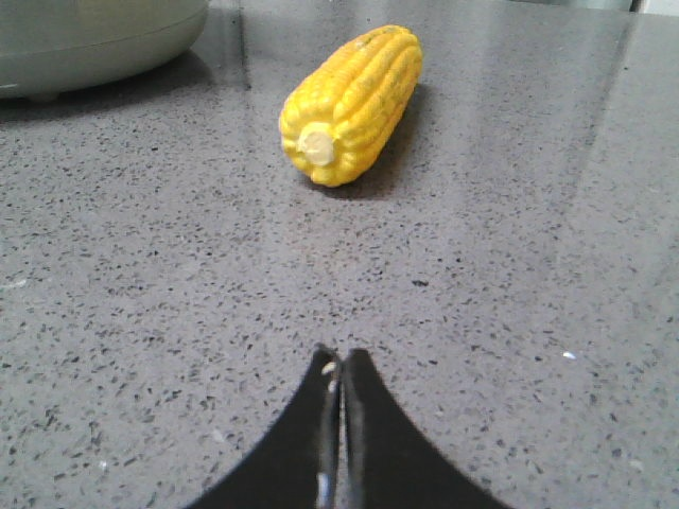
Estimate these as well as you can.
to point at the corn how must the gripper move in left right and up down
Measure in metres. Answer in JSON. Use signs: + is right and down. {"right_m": 0.005, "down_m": -0.049}
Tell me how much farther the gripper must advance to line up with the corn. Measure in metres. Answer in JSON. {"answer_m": 0.138}
